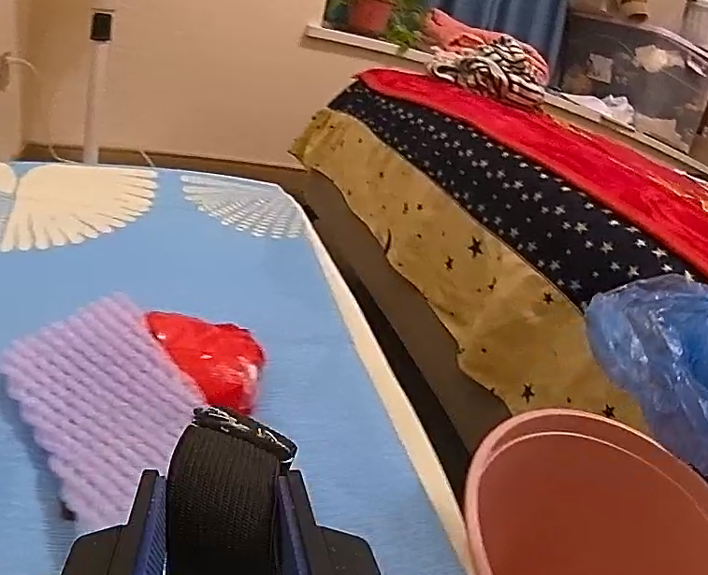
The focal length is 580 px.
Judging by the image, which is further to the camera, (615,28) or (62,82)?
(615,28)

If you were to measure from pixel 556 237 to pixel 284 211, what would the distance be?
0.890 ft

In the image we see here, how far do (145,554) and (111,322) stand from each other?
0.22 metres

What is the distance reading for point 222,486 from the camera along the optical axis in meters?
0.11

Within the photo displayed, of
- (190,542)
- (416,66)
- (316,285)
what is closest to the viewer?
(190,542)

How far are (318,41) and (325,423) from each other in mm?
1468

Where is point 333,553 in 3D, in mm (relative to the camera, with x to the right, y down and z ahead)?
(-2, 43, 87)

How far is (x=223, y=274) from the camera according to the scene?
1.358 ft

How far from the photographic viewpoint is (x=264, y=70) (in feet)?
5.00

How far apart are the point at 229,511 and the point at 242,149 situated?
5.240 ft

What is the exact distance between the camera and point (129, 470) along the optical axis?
211 mm

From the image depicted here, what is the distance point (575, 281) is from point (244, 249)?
310 mm

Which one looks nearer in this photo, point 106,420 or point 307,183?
point 106,420

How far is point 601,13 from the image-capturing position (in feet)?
7.04

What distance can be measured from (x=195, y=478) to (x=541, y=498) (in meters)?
0.36

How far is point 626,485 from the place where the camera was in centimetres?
39.4

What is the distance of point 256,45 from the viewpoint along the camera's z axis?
1.48m

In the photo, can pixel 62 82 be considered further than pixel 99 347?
Yes

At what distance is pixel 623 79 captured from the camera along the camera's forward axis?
7.066 ft

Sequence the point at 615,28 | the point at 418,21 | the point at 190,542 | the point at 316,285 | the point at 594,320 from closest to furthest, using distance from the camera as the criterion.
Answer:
1. the point at 190,542
2. the point at 594,320
3. the point at 316,285
4. the point at 418,21
5. the point at 615,28

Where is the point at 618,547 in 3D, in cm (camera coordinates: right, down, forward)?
(22.4, 19.6, 39.5)

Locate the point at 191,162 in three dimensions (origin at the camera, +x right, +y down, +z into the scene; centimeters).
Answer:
(-44.6, -36.0, 155.7)

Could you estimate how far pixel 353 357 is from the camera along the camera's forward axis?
14.16 inches
